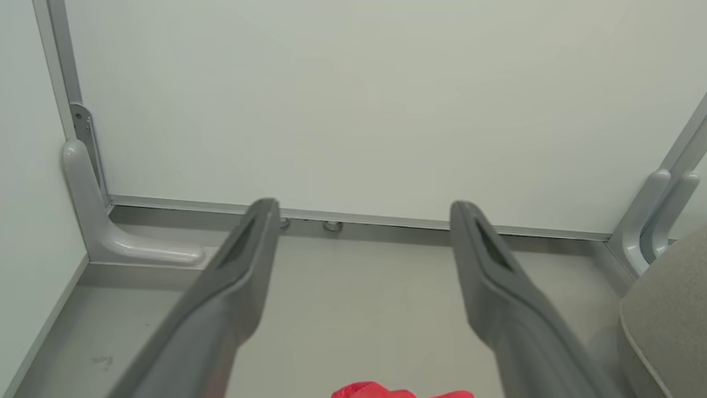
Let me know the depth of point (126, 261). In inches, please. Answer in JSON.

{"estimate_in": 23.2}

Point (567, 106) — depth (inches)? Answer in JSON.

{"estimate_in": 26.1}

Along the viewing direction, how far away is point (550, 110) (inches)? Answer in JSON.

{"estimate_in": 26.2}

